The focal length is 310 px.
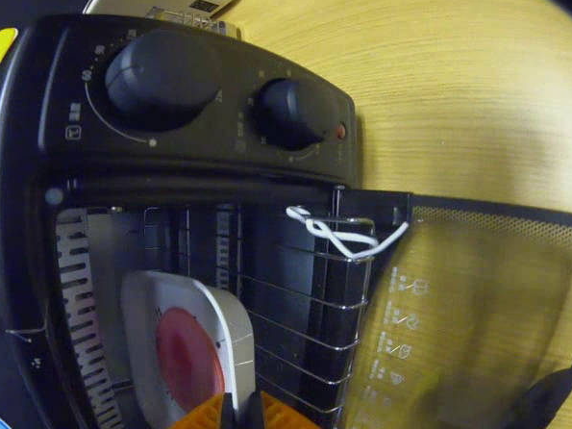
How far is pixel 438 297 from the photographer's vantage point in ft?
0.530

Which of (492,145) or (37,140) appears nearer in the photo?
(37,140)

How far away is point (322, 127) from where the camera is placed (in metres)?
0.137

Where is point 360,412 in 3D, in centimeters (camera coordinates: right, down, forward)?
(6.0, 15.7, 17.4)

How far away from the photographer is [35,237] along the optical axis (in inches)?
2.83

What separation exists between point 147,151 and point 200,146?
2.1cm

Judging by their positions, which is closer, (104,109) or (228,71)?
(104,109)

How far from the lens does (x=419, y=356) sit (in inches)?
6.34

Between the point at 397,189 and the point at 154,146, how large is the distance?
142 mm

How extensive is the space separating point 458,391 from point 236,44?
0.248 metres

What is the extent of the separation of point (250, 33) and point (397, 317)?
32.8 cm

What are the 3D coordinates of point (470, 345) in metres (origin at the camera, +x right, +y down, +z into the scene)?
(0.114, 0.081, 0.144)

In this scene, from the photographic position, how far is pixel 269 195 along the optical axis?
0.141 meters

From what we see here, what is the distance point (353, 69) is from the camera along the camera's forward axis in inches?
8.12

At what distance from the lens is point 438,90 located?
168mm

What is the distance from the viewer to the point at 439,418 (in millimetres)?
140

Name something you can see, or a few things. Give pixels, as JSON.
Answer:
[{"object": "wooden tabletop", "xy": [487, 87]}, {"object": "white plate", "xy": [144, 319]}, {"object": "toaster oven", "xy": [161, 202]}]

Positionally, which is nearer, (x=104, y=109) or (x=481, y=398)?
(x=104, y=109)
